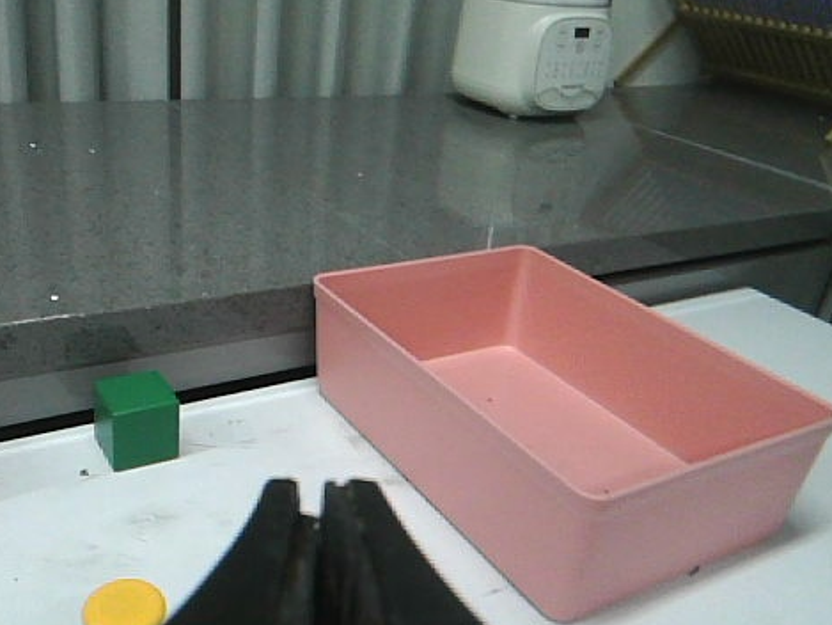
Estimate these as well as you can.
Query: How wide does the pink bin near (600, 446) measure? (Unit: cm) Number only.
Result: 35.0
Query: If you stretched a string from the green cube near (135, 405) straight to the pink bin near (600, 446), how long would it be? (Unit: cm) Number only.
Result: 36.7
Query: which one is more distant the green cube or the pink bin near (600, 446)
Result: pink bin
